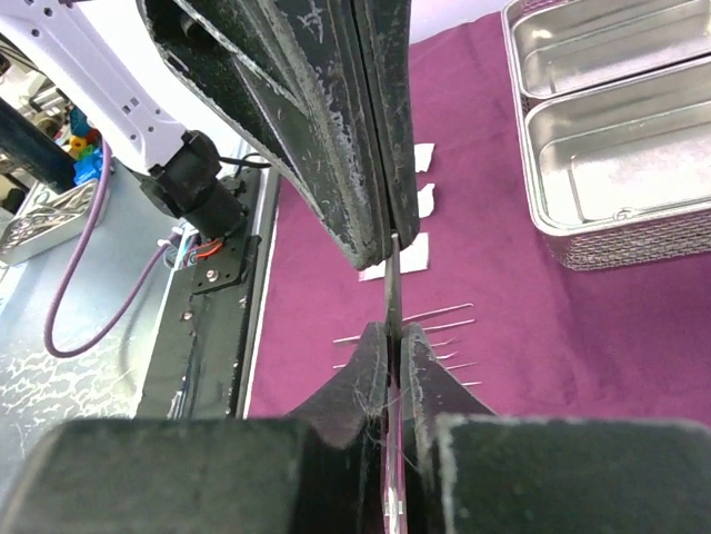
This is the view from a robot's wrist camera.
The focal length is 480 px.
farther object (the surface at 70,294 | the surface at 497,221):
the surface at 70,294
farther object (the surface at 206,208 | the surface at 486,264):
the surface at 206,208
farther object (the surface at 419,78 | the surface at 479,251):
the surface at 419,78
